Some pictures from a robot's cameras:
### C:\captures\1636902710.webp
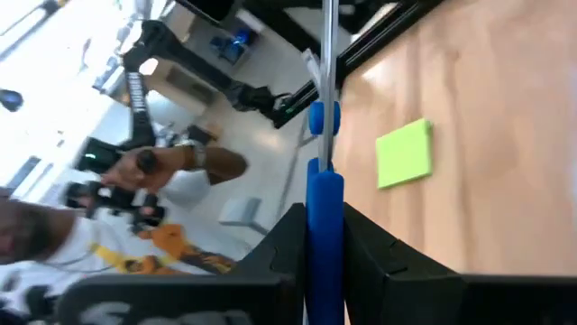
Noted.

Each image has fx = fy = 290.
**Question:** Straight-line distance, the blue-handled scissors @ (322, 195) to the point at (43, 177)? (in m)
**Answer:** Around 4.11 meters.

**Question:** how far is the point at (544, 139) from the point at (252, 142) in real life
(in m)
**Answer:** Around 3.96 meters.

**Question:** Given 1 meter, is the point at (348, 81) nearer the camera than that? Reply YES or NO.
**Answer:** YES.

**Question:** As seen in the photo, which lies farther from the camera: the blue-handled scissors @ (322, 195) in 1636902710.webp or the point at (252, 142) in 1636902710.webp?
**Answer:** The point at (252, 142) in 1636902710.webp.

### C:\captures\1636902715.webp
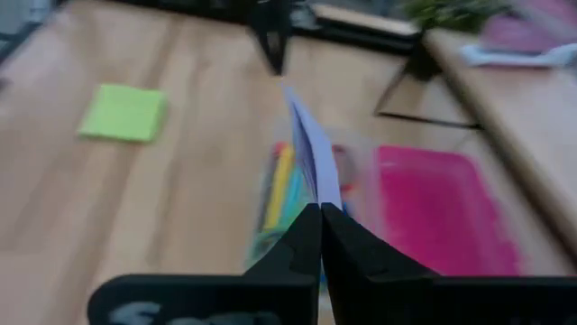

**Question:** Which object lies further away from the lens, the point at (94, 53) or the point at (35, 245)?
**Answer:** The point at (94, 53).

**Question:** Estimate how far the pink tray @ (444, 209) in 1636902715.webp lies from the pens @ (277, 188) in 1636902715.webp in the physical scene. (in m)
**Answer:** Around 0.22 meters.

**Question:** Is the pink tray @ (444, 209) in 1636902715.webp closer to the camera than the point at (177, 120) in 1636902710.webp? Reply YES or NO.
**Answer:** YES.

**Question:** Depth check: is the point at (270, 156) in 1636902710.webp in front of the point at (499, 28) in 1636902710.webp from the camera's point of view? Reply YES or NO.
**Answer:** NO.

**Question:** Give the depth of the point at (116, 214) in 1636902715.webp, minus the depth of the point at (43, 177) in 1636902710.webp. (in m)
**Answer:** -2.89 meters.

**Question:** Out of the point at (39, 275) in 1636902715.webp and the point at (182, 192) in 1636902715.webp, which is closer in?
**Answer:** The point at (39, 275) in 1636902715.webp.

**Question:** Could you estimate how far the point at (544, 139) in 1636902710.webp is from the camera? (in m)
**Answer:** Around 0.25 meters.

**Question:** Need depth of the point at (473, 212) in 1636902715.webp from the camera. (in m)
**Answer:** Around 0.35 meters.

